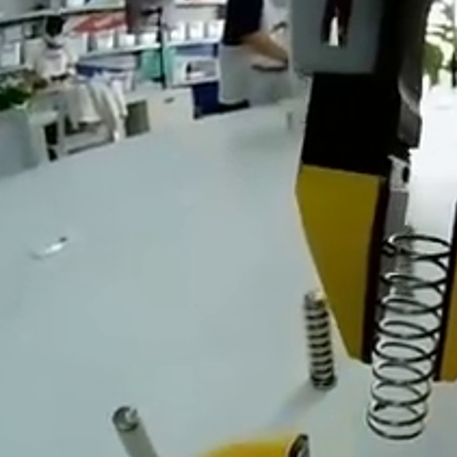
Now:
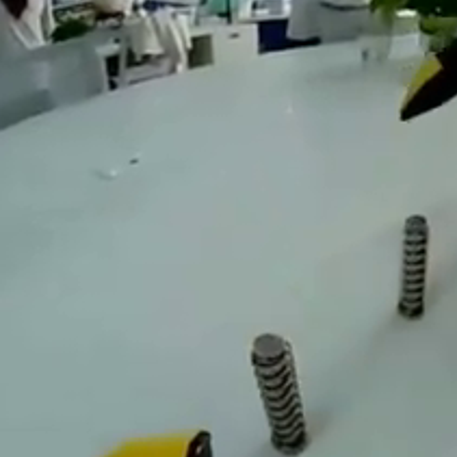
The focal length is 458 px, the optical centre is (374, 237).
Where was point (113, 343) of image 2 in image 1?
[54, 419]
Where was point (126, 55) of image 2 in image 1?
[64, 123]
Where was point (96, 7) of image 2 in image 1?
[35, 73]
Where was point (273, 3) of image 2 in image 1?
[207, 65]
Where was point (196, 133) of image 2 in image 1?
[128, 205]
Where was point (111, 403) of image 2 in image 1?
out of view
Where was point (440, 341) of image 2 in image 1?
[363, 401]
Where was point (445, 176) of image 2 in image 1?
hidden
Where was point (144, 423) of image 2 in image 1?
out of view
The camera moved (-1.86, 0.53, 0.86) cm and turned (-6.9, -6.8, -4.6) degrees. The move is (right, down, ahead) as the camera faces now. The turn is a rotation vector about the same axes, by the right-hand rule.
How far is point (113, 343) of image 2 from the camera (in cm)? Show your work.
Match in image 1: (54, 419)
Lens distortion: too large to triangulate
Estimated depth ≈ 22.6 cm
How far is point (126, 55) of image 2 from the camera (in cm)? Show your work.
Match in image 1: (64, 123)
Lens distortion: too large to triangulate
Estimated depth ≈ 212.3 cm
